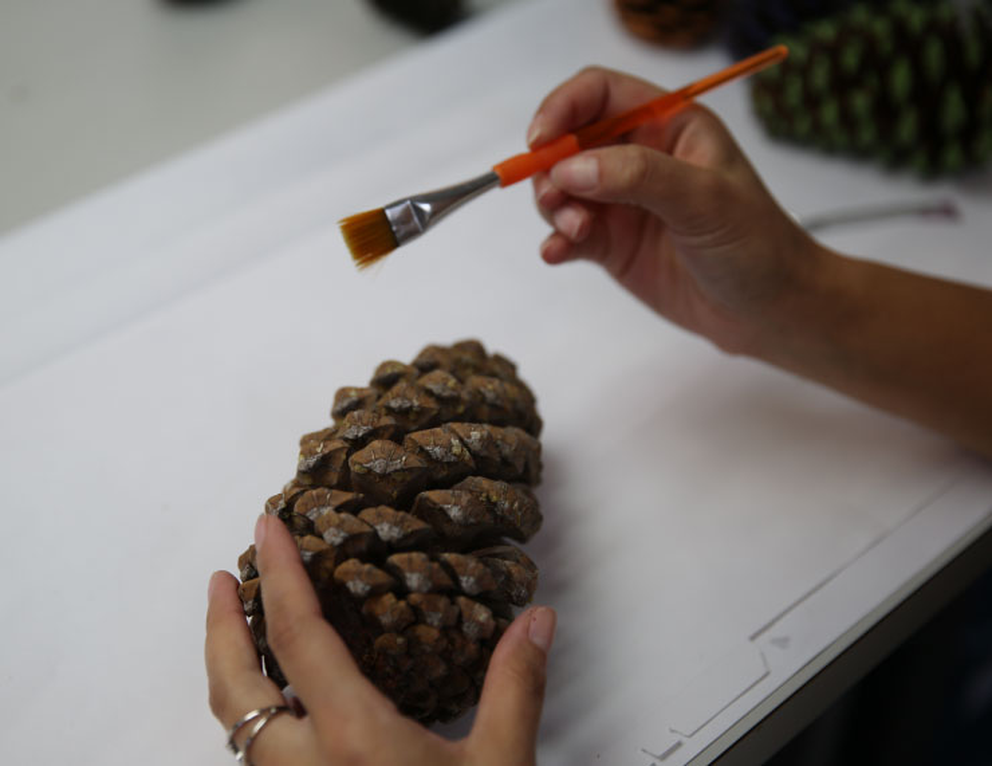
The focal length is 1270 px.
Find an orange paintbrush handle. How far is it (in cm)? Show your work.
Pixel: (626, 121)
Endpoints: (500, 177), (787, 48)
Span in the image = √((787 - 500)² + (177 - 48)²) = 315 px
Physical span ≈ 11.7 cm
Distance from the camera = focal length × physical span / span in the image = 1270 × 11.7 / 315 = 47.2 cm
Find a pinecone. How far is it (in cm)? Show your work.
Pixel: (416, 523)
Endpoints: (386, 692), (451, 346)
Span in the image = √((451 - 386)² + (692 - 346)²) = 352 px
Physical span ≈ 11.0 cm
Distance from the camera = focal length × physical span / span in the image = 1270 × 11.0 / 352 = 39.7 cm
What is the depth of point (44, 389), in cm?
50.3
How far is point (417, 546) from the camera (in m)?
0.389
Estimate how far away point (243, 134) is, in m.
0.622
